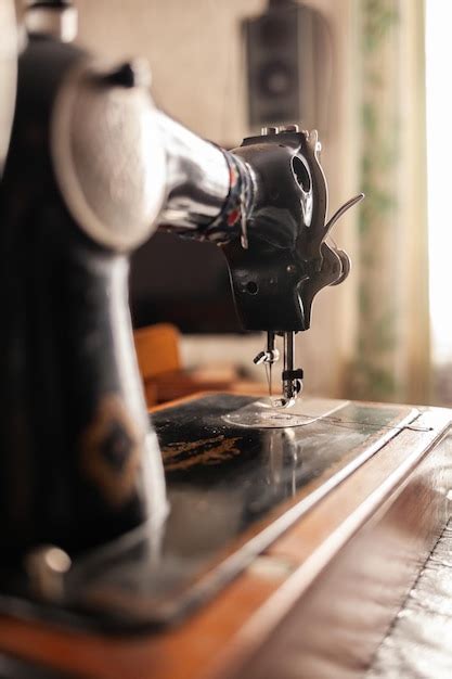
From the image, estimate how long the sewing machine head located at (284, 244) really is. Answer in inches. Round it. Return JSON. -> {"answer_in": 7}
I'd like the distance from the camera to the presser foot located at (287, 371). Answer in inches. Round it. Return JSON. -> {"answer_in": 29}
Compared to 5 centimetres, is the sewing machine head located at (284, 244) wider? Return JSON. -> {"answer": true}
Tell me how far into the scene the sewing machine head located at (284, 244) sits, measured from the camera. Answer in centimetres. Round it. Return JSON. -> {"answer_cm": 71}
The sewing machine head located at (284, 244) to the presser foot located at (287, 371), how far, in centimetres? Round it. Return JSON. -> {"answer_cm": 9}
